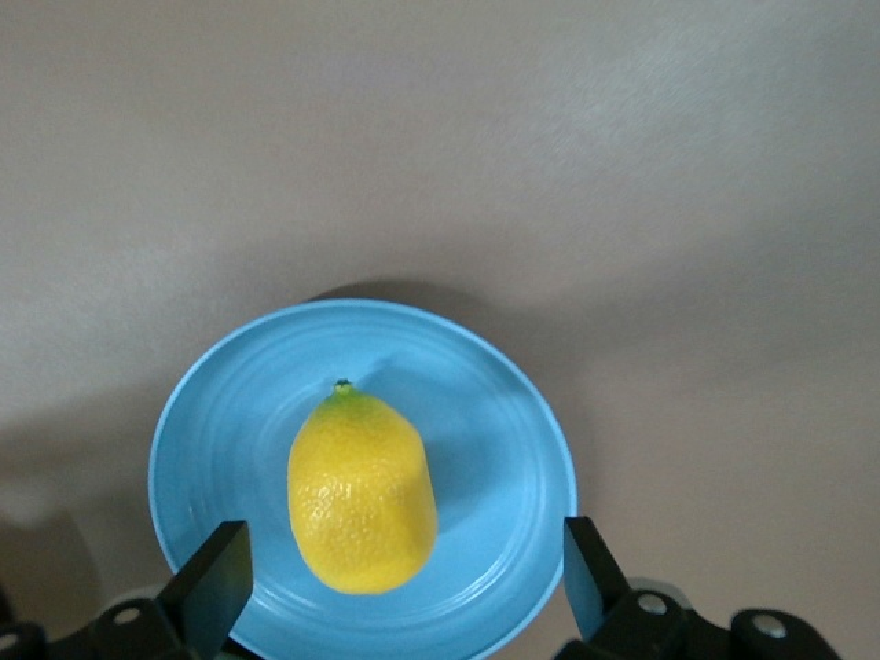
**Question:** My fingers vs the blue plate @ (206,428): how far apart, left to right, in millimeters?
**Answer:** 100 millimeters to the left

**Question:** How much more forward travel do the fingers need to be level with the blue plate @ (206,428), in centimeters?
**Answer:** 8.9 centimeters

